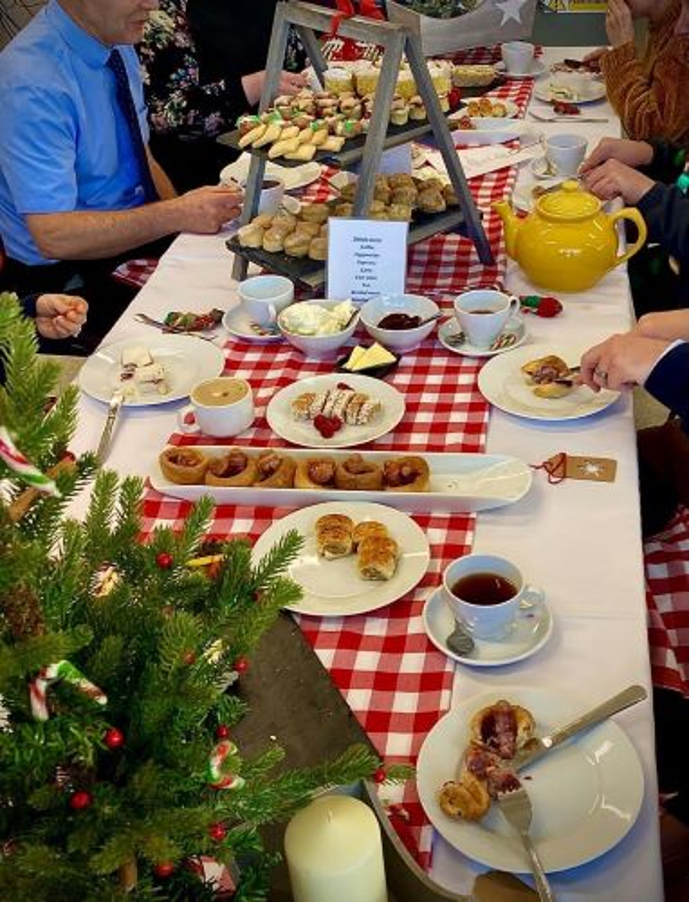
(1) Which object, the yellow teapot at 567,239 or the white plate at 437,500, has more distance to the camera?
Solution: yellow teapot
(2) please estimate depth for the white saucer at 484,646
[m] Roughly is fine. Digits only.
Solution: 1.5
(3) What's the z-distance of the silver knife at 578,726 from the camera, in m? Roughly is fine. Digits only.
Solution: 1.4
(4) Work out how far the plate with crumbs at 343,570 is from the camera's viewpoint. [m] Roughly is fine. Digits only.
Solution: 1.6
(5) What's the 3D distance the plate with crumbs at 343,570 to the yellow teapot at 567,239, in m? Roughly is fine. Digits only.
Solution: 0.7
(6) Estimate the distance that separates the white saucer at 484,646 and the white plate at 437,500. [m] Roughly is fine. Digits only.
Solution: 0.2
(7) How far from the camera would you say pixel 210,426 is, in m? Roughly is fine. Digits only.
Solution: 1.9
